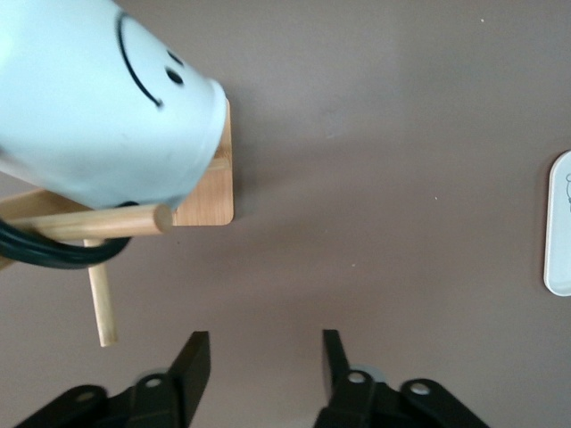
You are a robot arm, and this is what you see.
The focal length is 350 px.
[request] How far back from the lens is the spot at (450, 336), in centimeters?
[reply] 52.4 centimeters.
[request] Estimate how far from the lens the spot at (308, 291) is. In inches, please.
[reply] 19.2 inches.
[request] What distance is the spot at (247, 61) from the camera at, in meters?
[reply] 0.404 meters.
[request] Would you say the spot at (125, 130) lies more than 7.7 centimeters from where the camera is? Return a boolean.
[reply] True
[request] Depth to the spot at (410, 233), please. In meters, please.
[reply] 0.475 meters.
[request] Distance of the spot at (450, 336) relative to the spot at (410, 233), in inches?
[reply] 7.3 inches.
